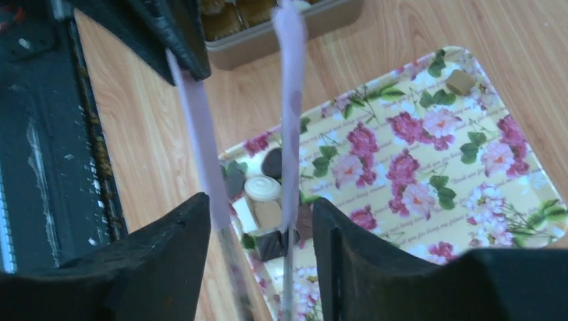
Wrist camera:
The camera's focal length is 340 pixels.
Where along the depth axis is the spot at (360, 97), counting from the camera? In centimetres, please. 35.9 cm
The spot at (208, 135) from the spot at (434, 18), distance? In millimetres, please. 324 mm
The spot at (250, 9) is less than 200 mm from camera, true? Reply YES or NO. NO
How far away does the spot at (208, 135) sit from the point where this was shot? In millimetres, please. 161 mm
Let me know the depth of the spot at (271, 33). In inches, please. 13.2 in
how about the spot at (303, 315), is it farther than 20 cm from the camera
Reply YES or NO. YES
